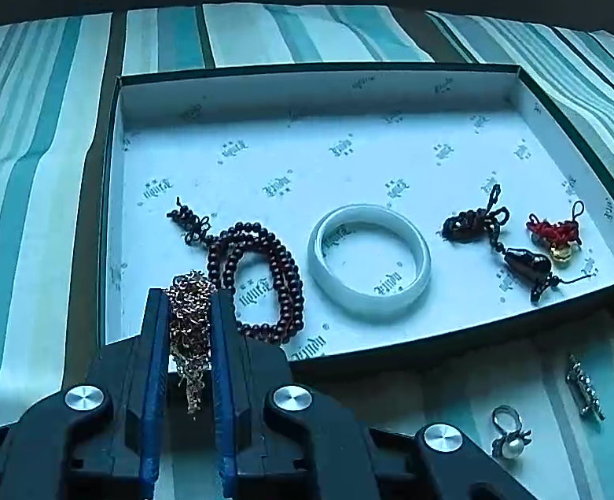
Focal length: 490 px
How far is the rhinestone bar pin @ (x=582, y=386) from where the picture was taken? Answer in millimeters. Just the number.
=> 229
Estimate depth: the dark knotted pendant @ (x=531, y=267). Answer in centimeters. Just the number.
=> 26.8
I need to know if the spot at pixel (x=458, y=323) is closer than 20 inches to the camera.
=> yes
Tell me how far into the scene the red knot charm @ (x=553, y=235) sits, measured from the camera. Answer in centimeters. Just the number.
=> 28.7
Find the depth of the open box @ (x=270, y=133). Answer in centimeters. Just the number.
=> 32.5
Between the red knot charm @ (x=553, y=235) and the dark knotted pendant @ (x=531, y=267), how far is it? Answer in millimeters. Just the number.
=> 37
